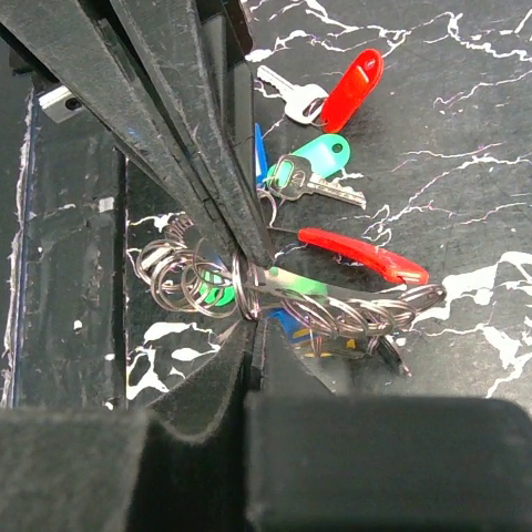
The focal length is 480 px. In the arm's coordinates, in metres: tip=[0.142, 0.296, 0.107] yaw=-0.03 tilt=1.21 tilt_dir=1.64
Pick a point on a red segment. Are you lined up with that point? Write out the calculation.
Red segment: pixel (390, 265)
Going straight down, the gripper lands at: (312, 365)
Offset right in the picture ≈ 0.041 m
Offset up in the picture ≈ 0.031 m
Picture right, in the arm's axes = (cos(yaw), sin(yaw)) = (cos(-0.03), sin(-0.03)) = (1.000, -0.030)
Picture up, in the arm's axes = (-sin(yaw), cos(yaw)) = (0.030, 1.000)
Move = offset right · picture right + offset up · picture up = 0.041 · (1.000, -0.030) + 0.031 · (0.030, 1.000) = (0.042, 0.030) m
Goal = tip + move = (0.142, 0.296) + (0.042, 0.030) = (0.184, 0.326) m
Length of the move = √(0.042² + 0.030²) = 0.052 m
Lined up (within 0.02 m)? 0.052 ≥ 0.02, so no
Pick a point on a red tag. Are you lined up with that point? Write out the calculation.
Red tag: pixel (358, 82)
Going straight down, the gripper lands at: (312, 365)
Offset right in the picture ≈ 0.033 m
Offset up in the picture ≈ 0.137 m
Picture right, in the arm's axes = (cos(yaw), sin(yaw)) = (cos(-0.03), sin(-0.03)) = (1.000, -0.030)
Picture up, in the arm's axes = (-sin(yaw), cos(yaw)) = (0.030, 1.000)
Move = offset right · picture right + offset up · picture up = 0.033 · (1.000, -0.030) + 0.137 · (0.030, 1.000) = (0.037, 0.136) m
Goal = tip + move = (0.142, 0.296) + (0.037, 0.136) = (0.179, 0.432) m
Length of the move = √(0.037² + 0.136²) = 0.141 m
Lined up (within 0.02 m)? 0.141 ≥ 0.02, so no
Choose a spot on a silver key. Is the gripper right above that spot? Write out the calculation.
Silver key: pixel (299, 94)
Going straight down, the gripper lands at: (312, 365)
Offset right in the picture ≈ -0.002 m
Offset up in the picture ≈ 0.152 m
Picture right, in the arm's axes = (cos(yaw), sin(yaw)) = (cos(-0.03), sin(-0.03)) = (1.000, -0.030)
Picture up, in the arm's axes = (-sin(yaw), cos(yaw)) = (0.030, 1.000)
Move = offset right · picture right + offset up · picture up = -0.002 · (1.000, -0.030) + 0.152 · (0.030, 1.000) = (0.003, 0.152) m
Goal = tip + move = (0.142, 0.296) + (0.003, 0.152) = (0.145, 0.448) m
Length of the move = √(0.003² + 0.152²) = 0.152 m
Lined up (within 0.02 m)? 0.152 ≥ 0.02, so no
